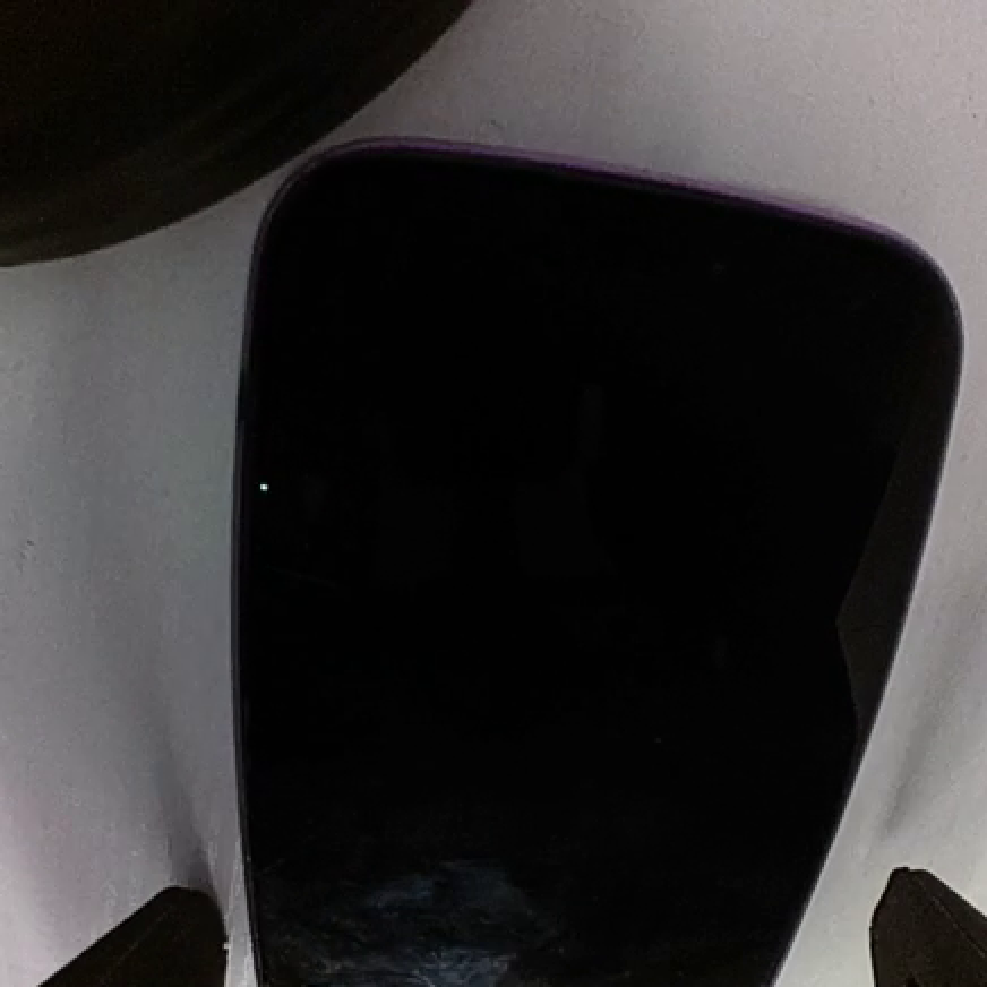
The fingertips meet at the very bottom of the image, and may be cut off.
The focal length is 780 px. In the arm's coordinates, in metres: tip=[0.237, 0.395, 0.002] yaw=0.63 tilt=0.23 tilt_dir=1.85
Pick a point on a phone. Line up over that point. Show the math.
Phone: pixel (585, 567)
Where the gripper would land: (537, 915)
Error right in the image ≈ 0.007 m
Error up in the image ≈ 0.050 m
Image right, in the arm's axes = (cos(yaw), sin(yaw)) = (cos(0.63), sin(0.63)) = (0.808, 0.589)
Image up, in the arm's axes = (-sin(yaw), cos(yaw)) = (-0.589, 0.808)
Move = error right × image right + error up × image up = 0.007 × (0.808, 0.589) + 0.050 × (-0.589, 0.808) = (-0.024, 0.045) m
New position = tip + move = (0.237, 0.395) + (-0.024, 0.045) = (0.213, 0.440) m
Distance to move = √((-0.024)² + 0.045²) = 0.051 m
Lined up before moving (within 0.02 m)? 0.051 ≥ 0.02, so no
